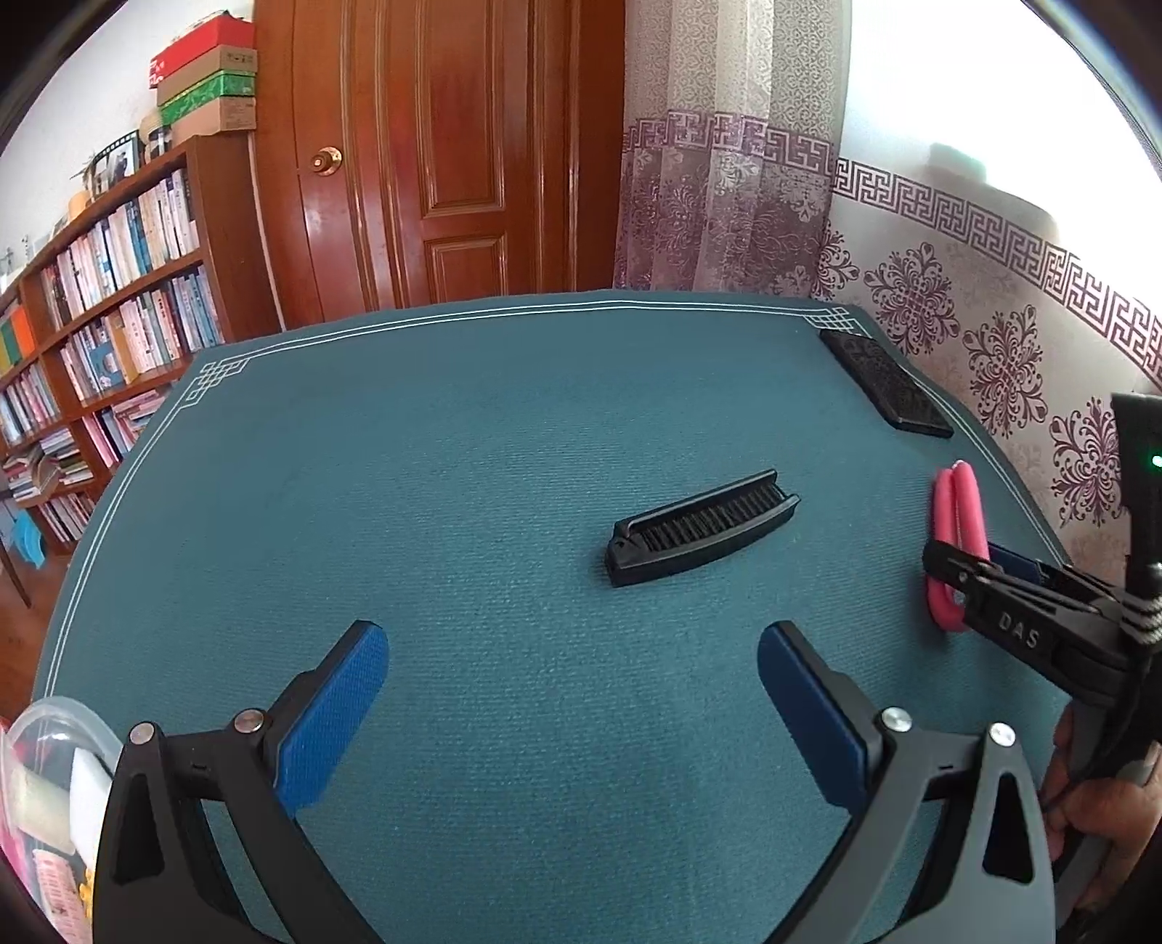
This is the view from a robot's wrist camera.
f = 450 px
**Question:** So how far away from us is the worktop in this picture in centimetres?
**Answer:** 23.3

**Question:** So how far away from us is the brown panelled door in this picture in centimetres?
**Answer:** 71.7

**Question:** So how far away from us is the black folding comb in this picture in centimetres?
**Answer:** 18.9

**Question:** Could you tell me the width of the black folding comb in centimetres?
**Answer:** 3.0

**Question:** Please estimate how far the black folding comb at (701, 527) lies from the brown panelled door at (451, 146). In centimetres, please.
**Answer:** 98.6

